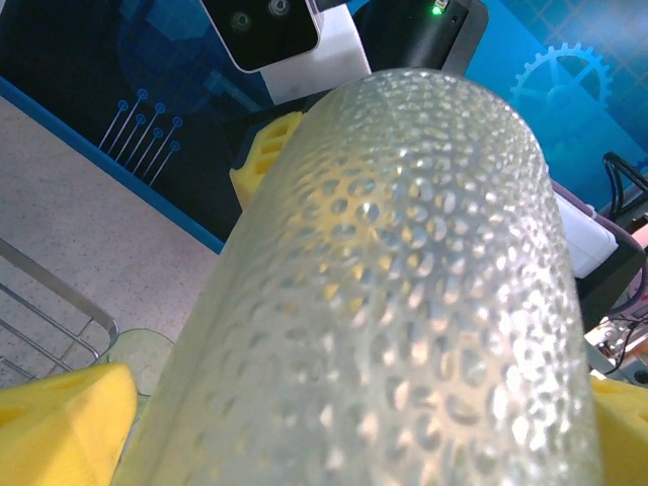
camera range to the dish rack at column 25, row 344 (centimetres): 38
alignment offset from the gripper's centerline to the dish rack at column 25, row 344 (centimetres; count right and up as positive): [-29, -19]
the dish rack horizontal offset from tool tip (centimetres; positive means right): -29
